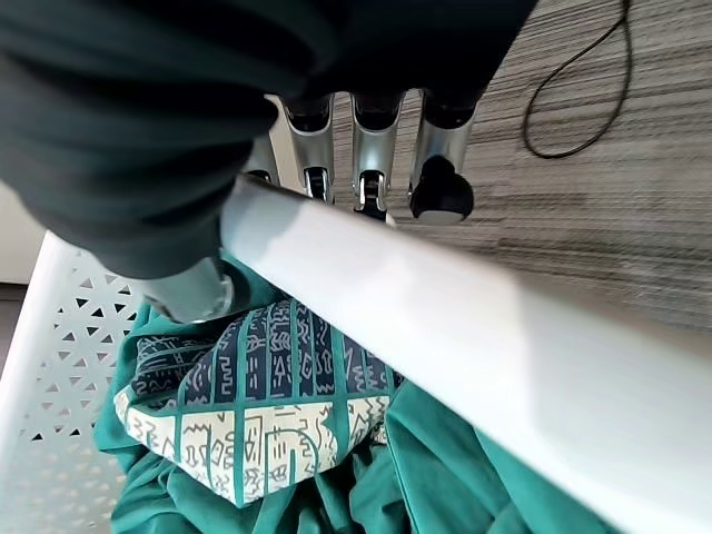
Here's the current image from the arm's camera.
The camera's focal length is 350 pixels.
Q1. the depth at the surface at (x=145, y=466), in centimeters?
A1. 21.2 cm.

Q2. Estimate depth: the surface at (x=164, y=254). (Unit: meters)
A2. 0.069 m.

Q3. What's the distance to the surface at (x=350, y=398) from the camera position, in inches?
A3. 5.5 in.

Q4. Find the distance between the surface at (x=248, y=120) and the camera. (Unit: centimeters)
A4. 6.1 cm.

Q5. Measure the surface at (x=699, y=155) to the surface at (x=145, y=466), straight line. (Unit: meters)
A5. 0.670 m.

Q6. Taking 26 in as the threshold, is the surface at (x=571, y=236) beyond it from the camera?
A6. No.

